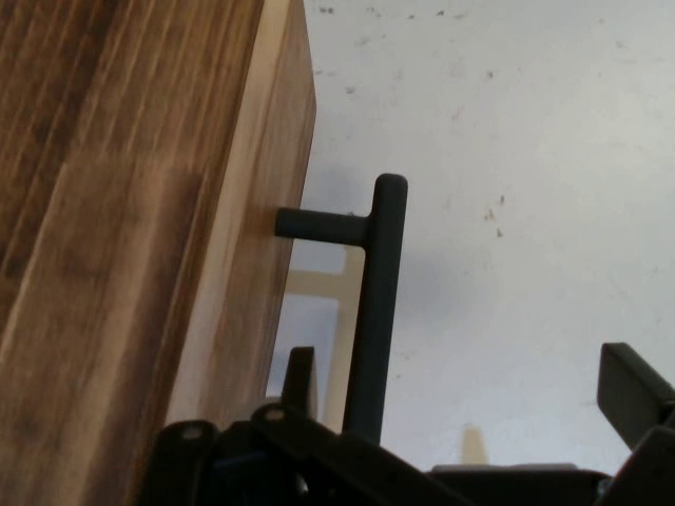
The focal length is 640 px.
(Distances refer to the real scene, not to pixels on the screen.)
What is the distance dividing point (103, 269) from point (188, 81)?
0.071 m

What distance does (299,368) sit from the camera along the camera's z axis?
0.524 feet

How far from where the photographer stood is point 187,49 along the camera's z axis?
0.730ft

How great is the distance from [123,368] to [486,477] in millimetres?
111

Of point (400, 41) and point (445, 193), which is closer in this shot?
point (445, 193)

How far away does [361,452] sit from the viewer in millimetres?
108

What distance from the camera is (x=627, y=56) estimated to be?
1.236 ft

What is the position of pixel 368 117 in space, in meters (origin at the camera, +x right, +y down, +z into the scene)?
(0.018, -0.079, 0.371)

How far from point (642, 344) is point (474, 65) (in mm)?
183

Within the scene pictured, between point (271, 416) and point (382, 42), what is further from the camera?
point (382, 42)

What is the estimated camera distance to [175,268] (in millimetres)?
193

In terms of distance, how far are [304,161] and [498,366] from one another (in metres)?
0.145

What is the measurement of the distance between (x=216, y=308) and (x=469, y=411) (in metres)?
0.156

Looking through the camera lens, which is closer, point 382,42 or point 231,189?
point 231,189

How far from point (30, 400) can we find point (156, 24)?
13.3 centimetres

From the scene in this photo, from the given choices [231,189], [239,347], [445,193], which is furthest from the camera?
[445,193]

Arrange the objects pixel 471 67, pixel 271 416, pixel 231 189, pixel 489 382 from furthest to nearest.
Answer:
1. pixel 471 67
2. pixel 489 382
3. pixel 231 189
4. pixel 271 416

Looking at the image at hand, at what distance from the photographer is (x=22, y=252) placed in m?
0.196

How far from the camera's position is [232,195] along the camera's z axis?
20.8 centimetres

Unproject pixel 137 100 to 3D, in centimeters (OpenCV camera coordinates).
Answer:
(-6.7, -5.1, 21.6)

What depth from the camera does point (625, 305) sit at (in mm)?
319

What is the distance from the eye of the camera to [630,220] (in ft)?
1.104

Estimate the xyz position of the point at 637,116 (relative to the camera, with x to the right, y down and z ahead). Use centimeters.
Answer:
(16.7, -7.6, 36.0)
